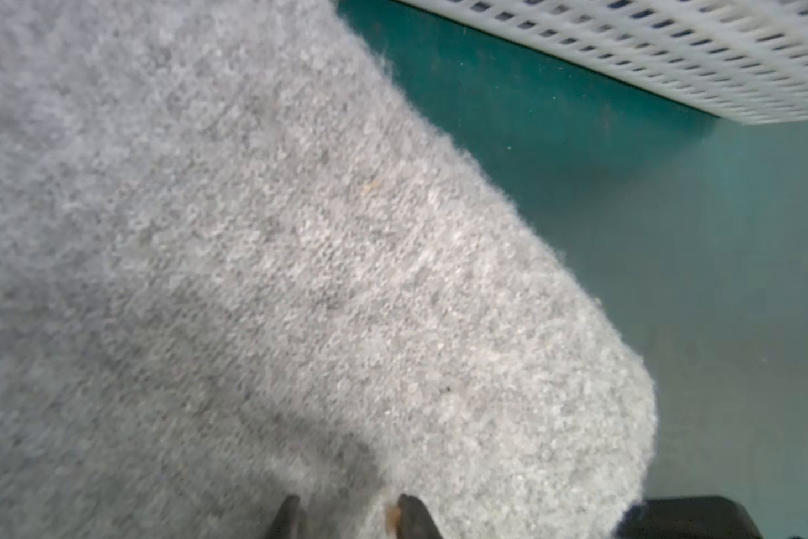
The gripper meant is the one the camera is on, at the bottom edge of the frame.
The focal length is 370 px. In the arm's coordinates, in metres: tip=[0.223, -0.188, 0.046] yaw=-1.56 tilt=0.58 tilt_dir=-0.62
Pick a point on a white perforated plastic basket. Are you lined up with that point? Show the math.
White perforated plastic basket: pixel (756, 55)
Where the gripper would land: (338, 494)
Gap right in the image ≈ 0.149 m
Gap up in the image ≈ 0.136 m
Image right, in the arm's axes = (cos(yaw), sin(yaw)) = (cos(-1.56), sin(-1.56)) = (0.011, -1.000)
Image up, in the arm's axes = (-sin(yaw), cos(yaw)) = (1.000, 0.011)
Move = gap right × image right + gap up × image up = 0.149 × (0.011, -1.000) + 0.136 × (1.000, 0.011) = (0.138, -0.148) m
Goal = tip + move = (0.223, -0.188) + (0.138, -0.148) = (0.361, -0.336) m
Length of the move = √(0.138² + (-0.148)²) = 0.202 m
Lined up (within 0.02 m)? 0.202 ≥ 0.02, so no
